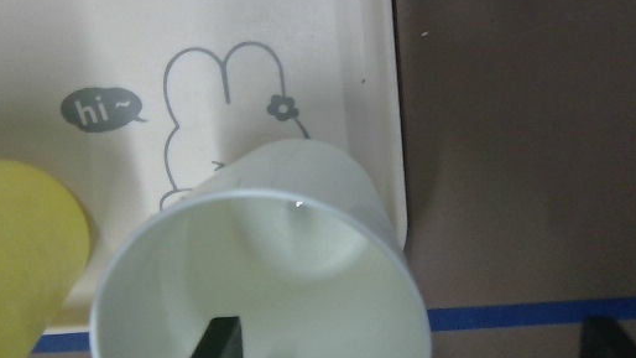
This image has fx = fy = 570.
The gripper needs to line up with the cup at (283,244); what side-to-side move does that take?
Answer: left by 4.6 cm
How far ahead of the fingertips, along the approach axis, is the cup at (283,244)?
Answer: 5.4 cm
